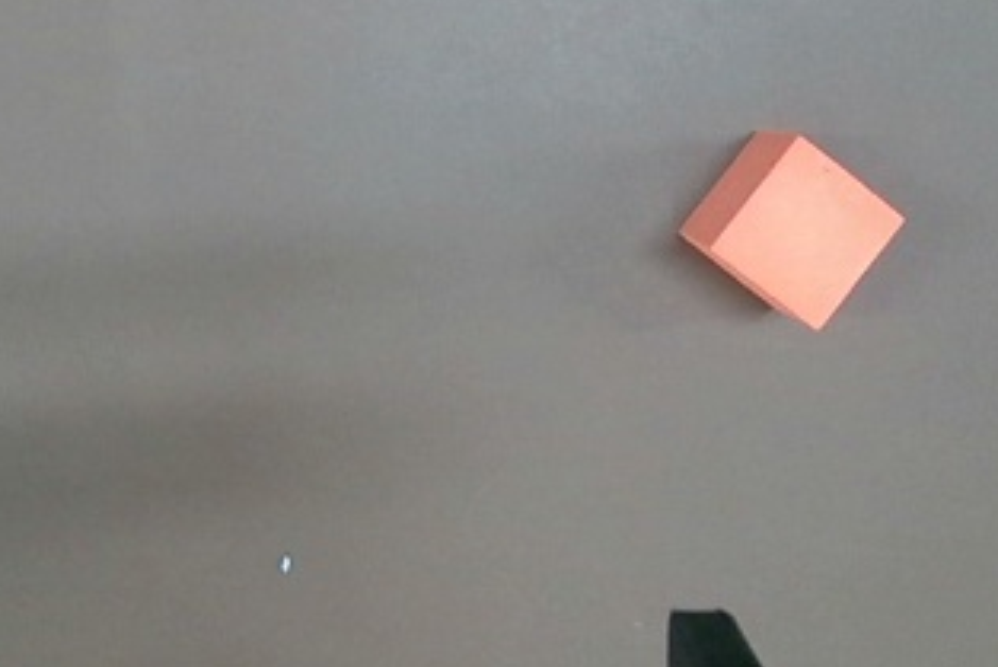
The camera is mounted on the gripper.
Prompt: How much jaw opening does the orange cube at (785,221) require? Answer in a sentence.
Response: The orange cube at (785,221) measures 7.2 centimeters across.

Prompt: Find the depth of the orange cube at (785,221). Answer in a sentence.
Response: From where the picture was taken, the orange cube at (785,221) is about 52.0 centimeters away.

